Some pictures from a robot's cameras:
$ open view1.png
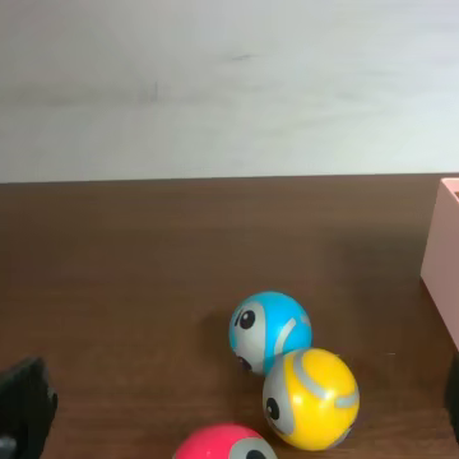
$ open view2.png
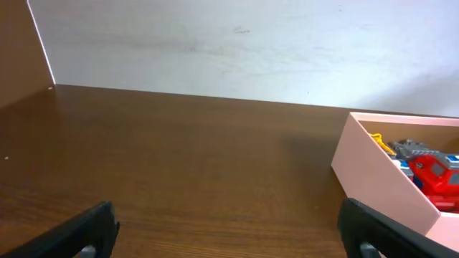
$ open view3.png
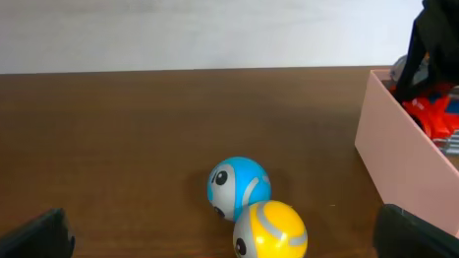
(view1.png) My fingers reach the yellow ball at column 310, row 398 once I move 3 cm to the right, 11 cm down and 9 cm forward.
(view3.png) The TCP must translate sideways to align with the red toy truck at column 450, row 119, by 20 cm to the right.
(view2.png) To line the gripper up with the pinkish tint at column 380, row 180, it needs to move 17 cm to the right.
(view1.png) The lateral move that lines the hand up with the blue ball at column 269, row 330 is 1 cm to the right.
